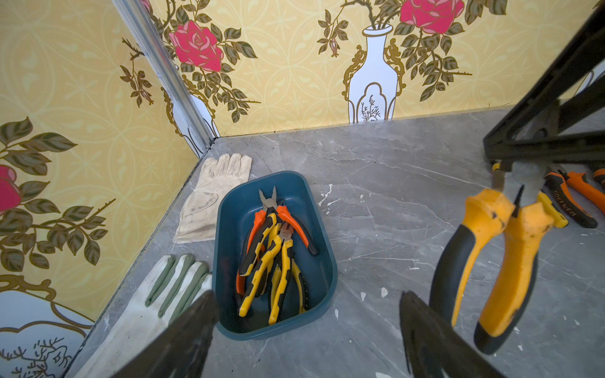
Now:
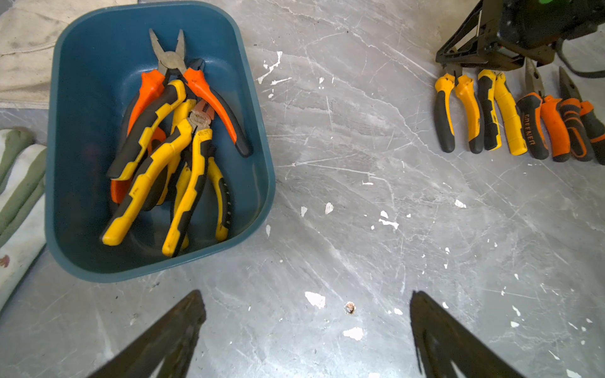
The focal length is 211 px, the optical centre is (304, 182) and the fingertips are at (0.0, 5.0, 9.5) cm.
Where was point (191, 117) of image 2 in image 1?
[280, 234]
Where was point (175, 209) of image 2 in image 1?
[274, 294]
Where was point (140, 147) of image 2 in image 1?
[255, 255]
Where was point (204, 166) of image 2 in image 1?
[290, 264]
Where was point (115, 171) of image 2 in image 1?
[243, 270]
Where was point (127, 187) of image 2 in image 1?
[245, 282]
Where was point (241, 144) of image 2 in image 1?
[312, 247]
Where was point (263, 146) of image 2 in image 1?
[327, 246]
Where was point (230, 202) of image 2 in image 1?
[307, 290]
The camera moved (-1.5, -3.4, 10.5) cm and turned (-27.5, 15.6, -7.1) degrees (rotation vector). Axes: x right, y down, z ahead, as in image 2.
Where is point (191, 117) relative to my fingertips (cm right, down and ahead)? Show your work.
In image 1: (280, 234)
Lens distortion: small
Without the rotation = (280, 234) rotated by (27.5, -15.6, 7.1) degrees = (217, 123)
Parallax in x = 217 - 191 = 26 px
Pixels from centre = 217 - 304 = -87 px
Depth = (focal length × move right - pixels from centre × move ahead) / parallax = (211 × (-1.5) - (-87) × 10.5) / 26 = (-316.5 - (-913.5)) / 26 = 597 / 26 = 23.0 cm
Right of the camera ≈ -12.3 cm
Down from the camera ≈ -6.7 cm
From the fingertips = (right, down, depth) - fingertips = (-12.3, -6.7, 23.0) - (0.0, 5.0, 9.5) = (-12.3, -11.7, 13.5) cm
Would the fingertips close on that exact spot? no
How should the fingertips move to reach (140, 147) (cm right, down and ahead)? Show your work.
In image 1: (255, 255)
Lens distortion: small
Without the rotation = (255, 255) rotated by (27.5, -15.6, 7.1) degrees = (188, 142)
Parallax in x = 188 - 140 = 48 px
Pixels from centre = 188 - 304 = -116 px
Depth = (focal length × move right - pixels from centre × move ahead) / parallax = (211 × (-1.5) - (-116) × 10.5) / 48 = (-316.5 - (-1218)) / 48 = 901.5 / 48 = 18.8 cm
Right of the camera ≈ -14.6 cm
Down from the camera ≈ -2.9 cm
From the fingertips = (right, down, depth) - fingertips = (-14.6, -2.9, 18.8) - (0.0, 5.0, 9.5) = (-14.6, -7.9, 9.3) cm
Would the fingertips close on that exact spot? no
